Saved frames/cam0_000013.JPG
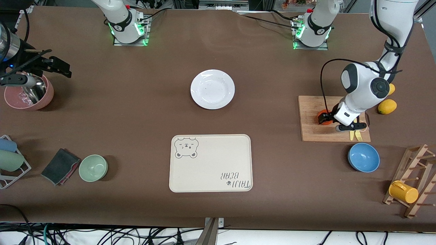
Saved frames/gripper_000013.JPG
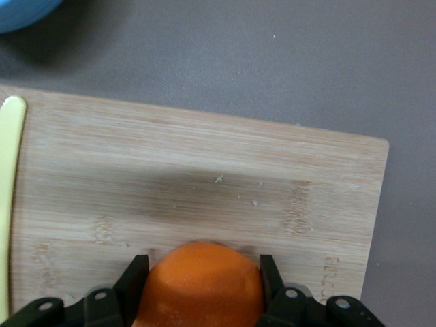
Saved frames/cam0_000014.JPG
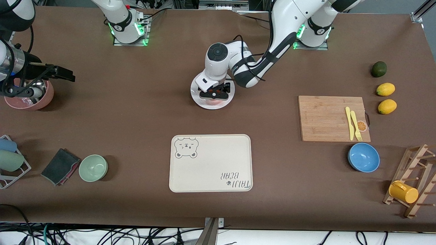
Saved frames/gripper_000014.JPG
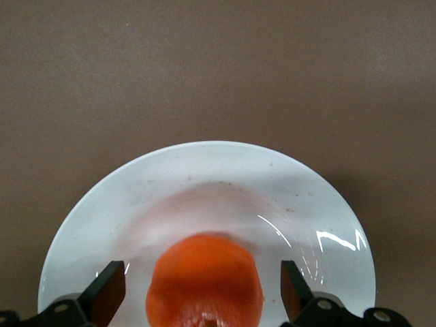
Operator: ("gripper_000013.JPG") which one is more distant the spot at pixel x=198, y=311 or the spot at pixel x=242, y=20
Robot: The spot at pixel x=242, y=20 is more distant.
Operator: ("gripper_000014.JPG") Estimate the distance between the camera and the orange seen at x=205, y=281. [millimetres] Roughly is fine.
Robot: Roughly 156 millimetres from the viewpoint.
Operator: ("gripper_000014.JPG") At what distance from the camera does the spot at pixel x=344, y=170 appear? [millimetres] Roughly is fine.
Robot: 207 millimetres or so.
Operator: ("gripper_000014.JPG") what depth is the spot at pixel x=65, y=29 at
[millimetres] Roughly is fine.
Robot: Close to 176 millimetres.
